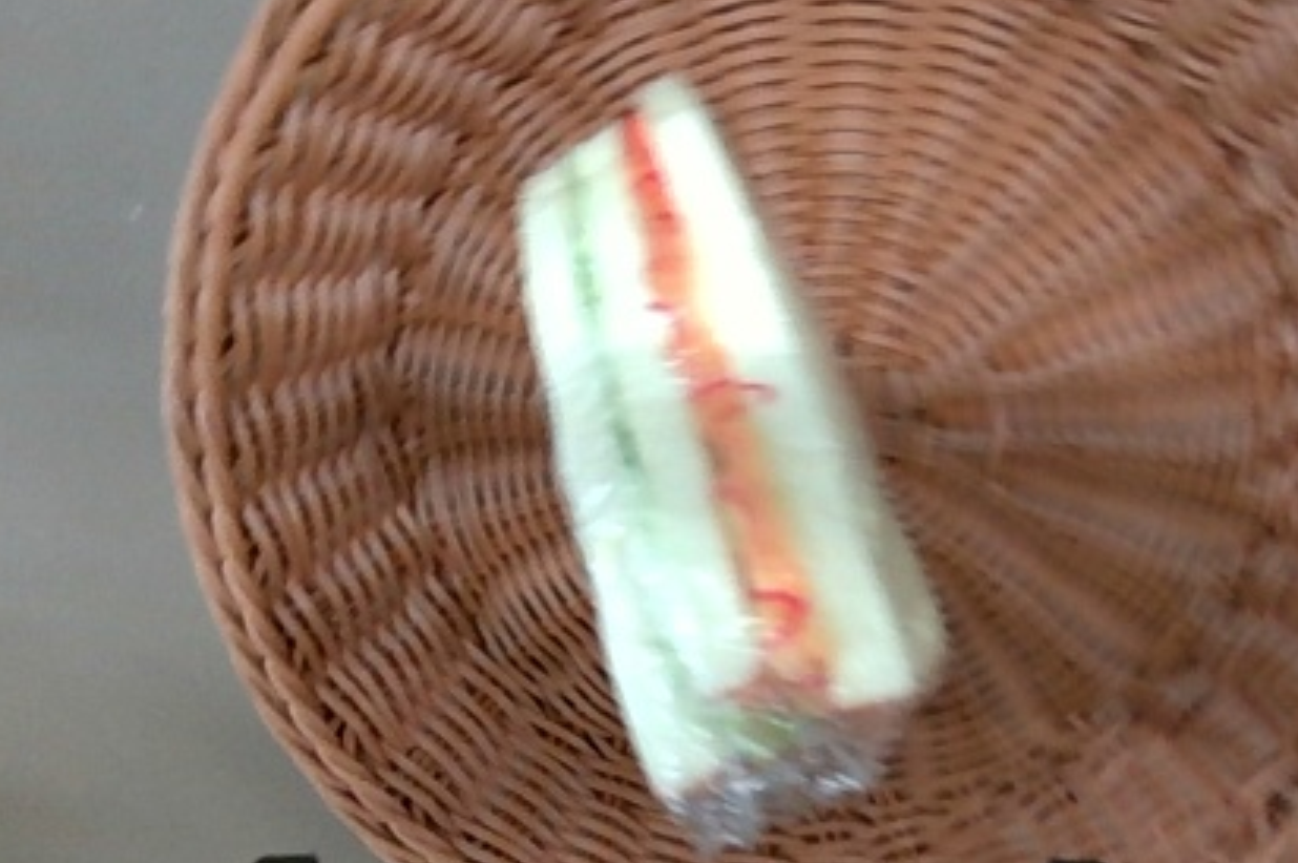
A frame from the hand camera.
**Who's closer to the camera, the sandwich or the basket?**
the sandwich

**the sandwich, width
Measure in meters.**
~0.056 m

